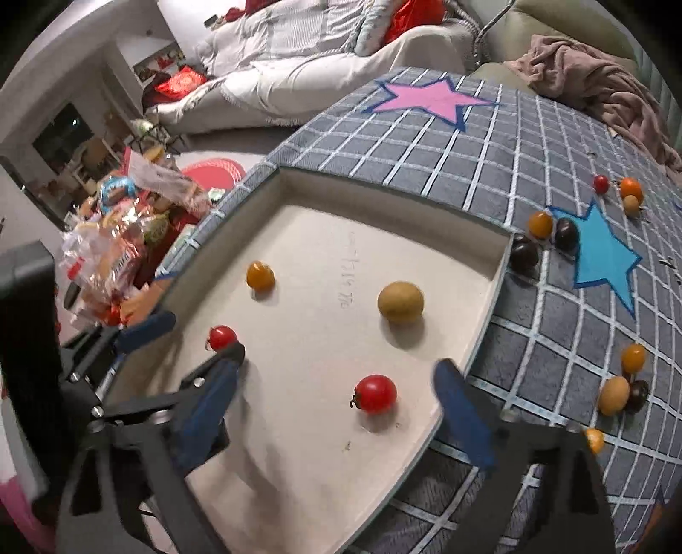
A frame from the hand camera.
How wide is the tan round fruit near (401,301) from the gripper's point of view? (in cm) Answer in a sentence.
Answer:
The width across the tan round fruit near (401,301) works out to 2.7 centimetres.
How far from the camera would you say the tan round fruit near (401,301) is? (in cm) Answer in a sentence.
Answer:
Along the camera's viewing axis, the tan round fruit near (401,301) is 14.3 centimetres out.
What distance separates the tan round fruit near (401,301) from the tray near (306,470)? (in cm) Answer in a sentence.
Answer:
As the crow flies, the tan round fruit near (401,301) to the tray near (306,470) is 11.5 centimetres.
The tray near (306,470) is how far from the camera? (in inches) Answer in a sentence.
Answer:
The z-distance from the camera to the tray near (306,470) is 5.1 inches.
